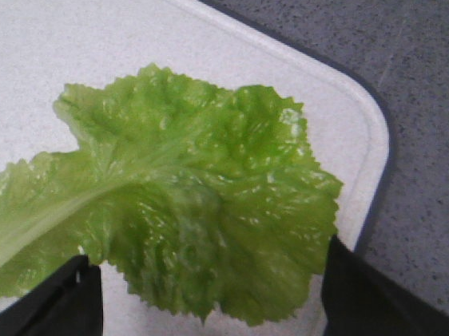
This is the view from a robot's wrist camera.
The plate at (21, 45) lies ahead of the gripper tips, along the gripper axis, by 4.3 in.
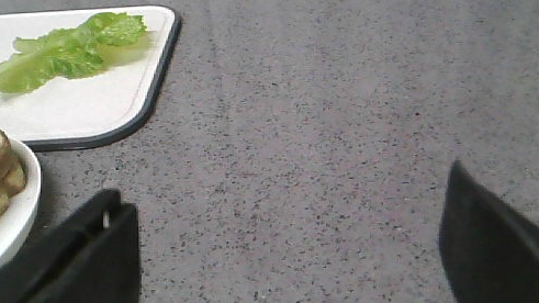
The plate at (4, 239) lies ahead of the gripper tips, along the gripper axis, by 7.4 in.
